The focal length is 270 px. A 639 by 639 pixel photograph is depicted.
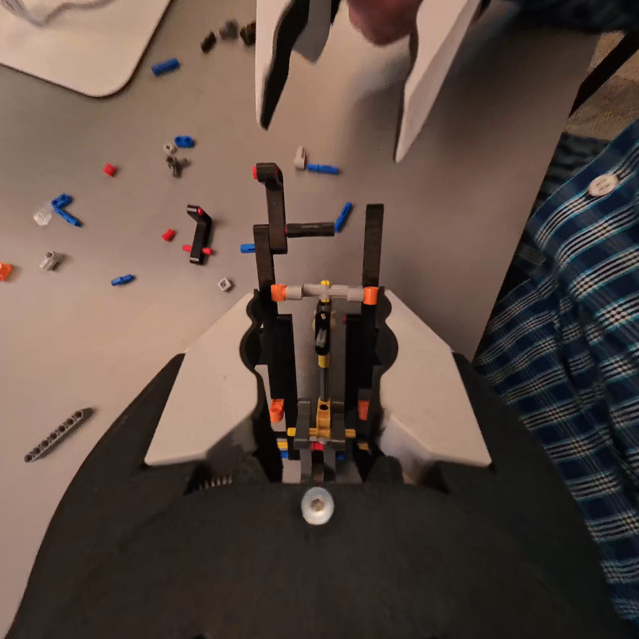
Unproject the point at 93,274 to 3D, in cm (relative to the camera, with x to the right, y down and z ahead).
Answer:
(-18.7, -3.7, 22.1)

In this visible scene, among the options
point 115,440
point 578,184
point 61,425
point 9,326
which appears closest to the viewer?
point 115,440

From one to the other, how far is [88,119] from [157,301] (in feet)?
0.589

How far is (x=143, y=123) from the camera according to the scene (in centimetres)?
23.2

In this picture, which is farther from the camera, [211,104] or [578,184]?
[211,104]

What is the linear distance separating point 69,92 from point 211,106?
0.135 meters

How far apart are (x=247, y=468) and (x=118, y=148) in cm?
29.6

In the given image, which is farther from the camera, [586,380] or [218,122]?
[218,122]

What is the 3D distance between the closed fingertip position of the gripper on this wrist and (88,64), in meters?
0.307

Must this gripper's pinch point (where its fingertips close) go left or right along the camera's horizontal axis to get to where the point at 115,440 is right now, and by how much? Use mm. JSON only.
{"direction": "left", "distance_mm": 49}

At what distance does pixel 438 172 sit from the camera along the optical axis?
0.686 feet

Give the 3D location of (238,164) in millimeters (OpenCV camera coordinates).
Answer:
(-67, -128, 222)

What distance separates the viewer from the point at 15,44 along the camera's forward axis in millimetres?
245

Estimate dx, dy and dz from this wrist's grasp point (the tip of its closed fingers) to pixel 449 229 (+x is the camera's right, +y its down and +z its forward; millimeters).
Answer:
(99, -53, 52)

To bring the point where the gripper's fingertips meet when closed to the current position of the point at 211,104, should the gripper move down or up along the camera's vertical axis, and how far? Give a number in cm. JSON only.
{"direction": "up", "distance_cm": 16.9}

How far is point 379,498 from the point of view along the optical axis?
5.0 centimetres

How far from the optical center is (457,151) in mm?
210

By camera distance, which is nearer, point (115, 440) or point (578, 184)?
point (115, 440)

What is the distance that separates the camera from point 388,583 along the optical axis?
4.1cm

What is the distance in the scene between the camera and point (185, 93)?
23.2cm

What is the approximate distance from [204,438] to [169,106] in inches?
11.40

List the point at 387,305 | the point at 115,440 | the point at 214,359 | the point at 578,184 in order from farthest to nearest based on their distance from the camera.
the point at 578,184
the point at 387,305
the point at 214,359
the point at 115,440

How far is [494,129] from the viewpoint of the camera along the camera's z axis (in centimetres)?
20.9

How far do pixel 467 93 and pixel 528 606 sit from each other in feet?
0.970

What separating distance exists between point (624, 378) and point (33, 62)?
19.79 inches

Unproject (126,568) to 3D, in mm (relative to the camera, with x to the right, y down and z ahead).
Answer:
(-30, 39, 42)

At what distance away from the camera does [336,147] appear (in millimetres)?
217
